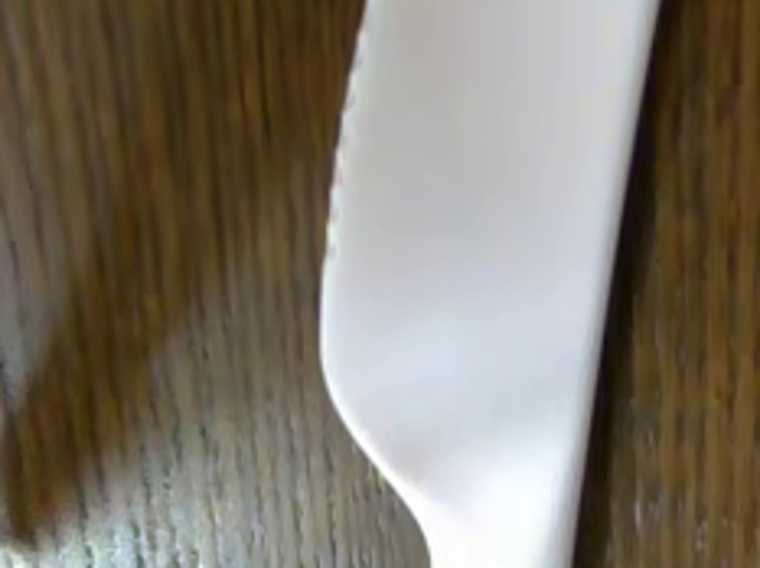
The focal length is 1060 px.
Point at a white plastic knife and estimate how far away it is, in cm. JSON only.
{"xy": [507, 21], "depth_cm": 7.6}
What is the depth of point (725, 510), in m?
0.094
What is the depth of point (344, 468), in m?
0.095
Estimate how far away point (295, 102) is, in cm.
8.2
